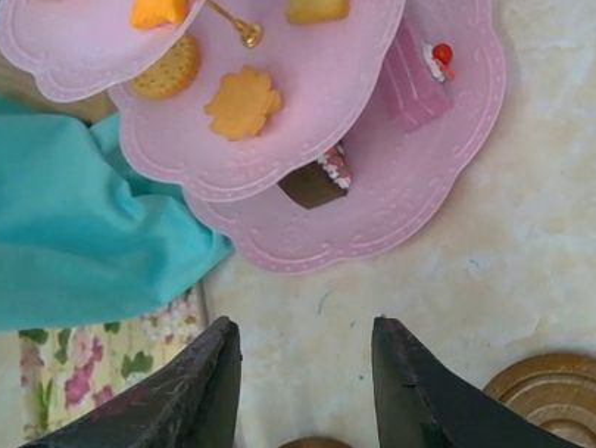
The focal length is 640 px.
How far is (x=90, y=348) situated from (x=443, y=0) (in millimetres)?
395

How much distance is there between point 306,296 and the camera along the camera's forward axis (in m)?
0.445

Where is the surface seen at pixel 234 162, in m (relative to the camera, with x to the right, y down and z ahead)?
(-0.035, -0.034, 0.360)

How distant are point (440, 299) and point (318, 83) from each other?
5.98 inches

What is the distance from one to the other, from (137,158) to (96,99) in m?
0.164

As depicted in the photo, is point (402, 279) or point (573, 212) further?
point (402, 279)

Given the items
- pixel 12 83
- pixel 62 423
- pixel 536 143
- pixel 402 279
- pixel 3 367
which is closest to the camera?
pixel 536 143

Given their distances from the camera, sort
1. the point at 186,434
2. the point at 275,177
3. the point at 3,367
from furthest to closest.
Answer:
the point at 3,367 → the point at 275,177 → the point at 186,434

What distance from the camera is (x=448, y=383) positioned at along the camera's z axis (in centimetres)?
9.9

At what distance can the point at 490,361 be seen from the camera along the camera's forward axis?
0.365 metres

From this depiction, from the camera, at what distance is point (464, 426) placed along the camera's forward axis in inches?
3.21

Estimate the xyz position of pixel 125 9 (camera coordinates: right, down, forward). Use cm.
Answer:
(-7.5, -9.3, 28.3)

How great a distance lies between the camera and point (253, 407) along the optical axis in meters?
0.450

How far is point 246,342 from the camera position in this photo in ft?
1.528

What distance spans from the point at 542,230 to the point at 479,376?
0.305 ft

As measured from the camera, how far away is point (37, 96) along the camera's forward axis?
492 mm

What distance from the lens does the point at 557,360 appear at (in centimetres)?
33.7

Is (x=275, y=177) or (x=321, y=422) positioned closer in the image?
(x=275, y=177)

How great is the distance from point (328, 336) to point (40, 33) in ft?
0.822

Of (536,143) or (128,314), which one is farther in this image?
(128,314)

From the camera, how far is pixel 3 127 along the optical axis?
0.479m

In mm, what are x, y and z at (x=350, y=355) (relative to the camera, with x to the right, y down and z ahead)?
(35, 87, 416)

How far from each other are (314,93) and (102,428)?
0.922ft
